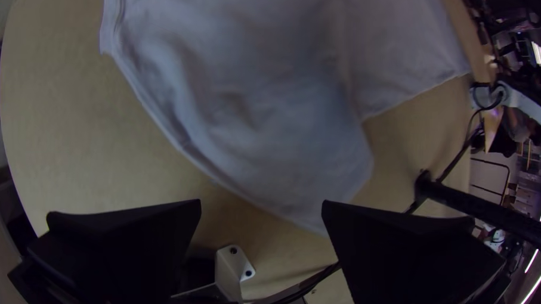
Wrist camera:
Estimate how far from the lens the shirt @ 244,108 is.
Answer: 18.9 cm
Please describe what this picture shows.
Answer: A robot's dark gripper is positioned above a pale tabletop on which a light-coloured piece of fabric is spread, with cables and assorted equipment visible at the right.
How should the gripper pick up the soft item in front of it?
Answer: It should pinch the fabric gently at an edge and lift it slowly.
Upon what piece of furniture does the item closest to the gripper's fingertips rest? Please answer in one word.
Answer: Table
